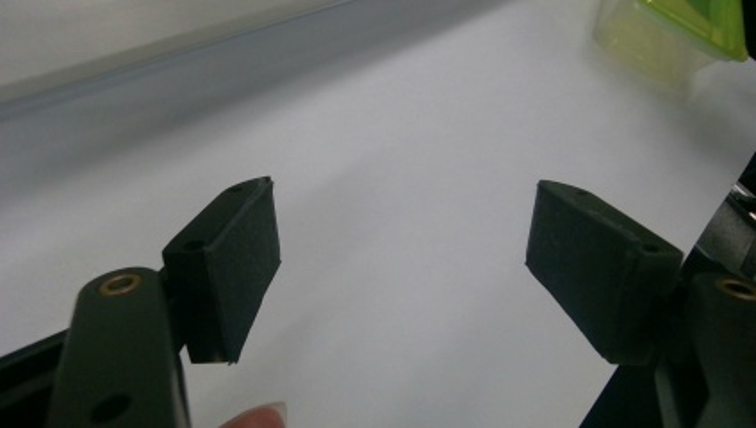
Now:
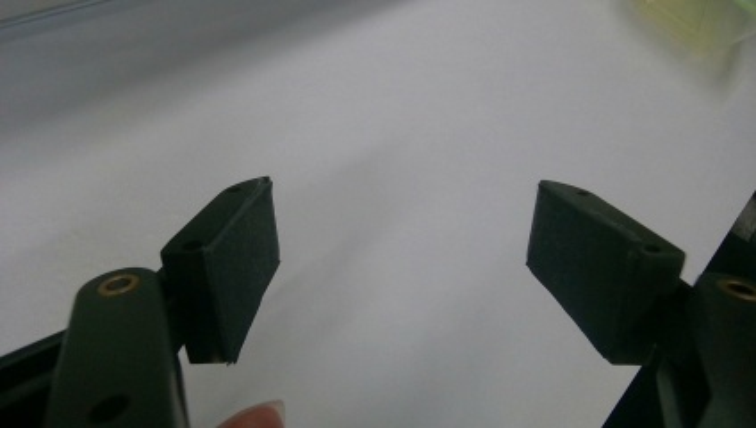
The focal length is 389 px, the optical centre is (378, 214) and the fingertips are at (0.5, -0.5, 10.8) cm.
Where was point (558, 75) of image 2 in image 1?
[528, 102]
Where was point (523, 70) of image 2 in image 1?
[495, 98]
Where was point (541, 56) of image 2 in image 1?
[511, 86]
